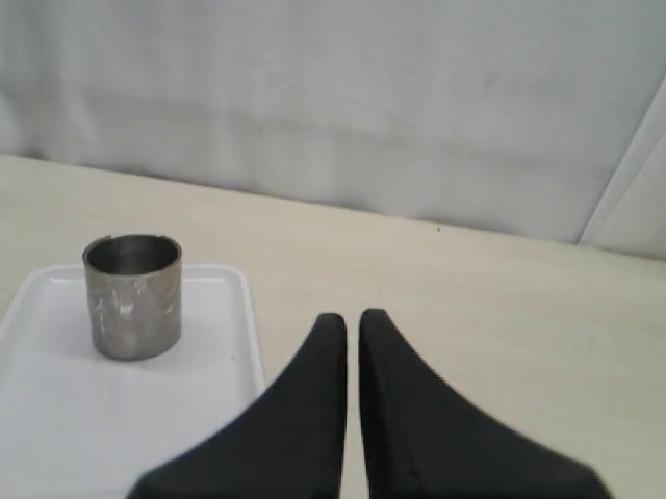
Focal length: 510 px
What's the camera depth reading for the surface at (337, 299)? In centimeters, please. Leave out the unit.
53
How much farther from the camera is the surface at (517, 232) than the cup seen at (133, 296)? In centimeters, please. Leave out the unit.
35
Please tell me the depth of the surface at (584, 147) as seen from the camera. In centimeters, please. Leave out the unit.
67
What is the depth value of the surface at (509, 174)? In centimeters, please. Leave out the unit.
70
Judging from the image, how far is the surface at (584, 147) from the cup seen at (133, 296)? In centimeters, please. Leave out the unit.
58
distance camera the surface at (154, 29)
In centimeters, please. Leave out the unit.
68
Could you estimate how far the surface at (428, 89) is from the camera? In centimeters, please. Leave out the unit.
67
